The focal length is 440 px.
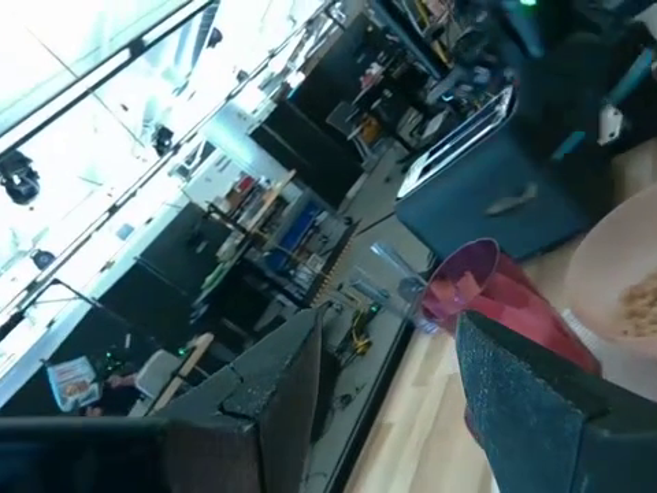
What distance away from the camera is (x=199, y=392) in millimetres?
67

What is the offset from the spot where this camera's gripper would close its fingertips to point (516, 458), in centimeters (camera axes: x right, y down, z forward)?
(1.7, 1.7, -3.4)

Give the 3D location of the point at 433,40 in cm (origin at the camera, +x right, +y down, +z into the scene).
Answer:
(27.7, -54.4, 115.9)

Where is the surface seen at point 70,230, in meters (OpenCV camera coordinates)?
(-2.305, -0.141, 4.053)

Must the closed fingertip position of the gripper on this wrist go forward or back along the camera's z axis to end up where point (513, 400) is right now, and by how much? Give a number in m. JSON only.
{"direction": "back", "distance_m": 0.034}

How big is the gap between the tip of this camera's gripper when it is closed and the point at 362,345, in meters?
2.83

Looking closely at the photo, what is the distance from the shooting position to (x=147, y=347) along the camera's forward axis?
10.482ft

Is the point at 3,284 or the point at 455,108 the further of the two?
the point at 3,284

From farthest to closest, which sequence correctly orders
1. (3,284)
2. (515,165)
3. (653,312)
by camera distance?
(3,284) → (515,165) → (653,312)

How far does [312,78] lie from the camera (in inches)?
200.70

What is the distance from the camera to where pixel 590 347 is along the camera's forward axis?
1.344ft

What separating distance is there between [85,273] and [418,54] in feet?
12.40

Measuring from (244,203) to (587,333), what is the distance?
181.70 inches

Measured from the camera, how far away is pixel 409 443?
0.54m

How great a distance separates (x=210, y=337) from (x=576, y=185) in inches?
107.17

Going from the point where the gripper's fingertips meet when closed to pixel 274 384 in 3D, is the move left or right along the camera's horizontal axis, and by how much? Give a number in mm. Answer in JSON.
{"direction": "left", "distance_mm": 24}

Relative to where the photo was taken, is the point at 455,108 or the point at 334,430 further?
the point at 334,430

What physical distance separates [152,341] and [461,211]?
3064 millimetres

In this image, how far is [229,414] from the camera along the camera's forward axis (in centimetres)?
6.0

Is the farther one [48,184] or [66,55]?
[48,184]

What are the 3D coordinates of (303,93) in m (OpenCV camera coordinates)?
(-0.287, -1.756, 5.131)

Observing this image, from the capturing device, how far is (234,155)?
490.6 cm

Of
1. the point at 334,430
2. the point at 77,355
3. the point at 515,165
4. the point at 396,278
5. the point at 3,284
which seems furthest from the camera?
the point at 3,284

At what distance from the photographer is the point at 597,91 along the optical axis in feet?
1.13

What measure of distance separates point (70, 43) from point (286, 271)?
7.579 feet

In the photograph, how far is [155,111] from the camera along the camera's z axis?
454.6cm

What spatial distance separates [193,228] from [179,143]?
5.323 feet
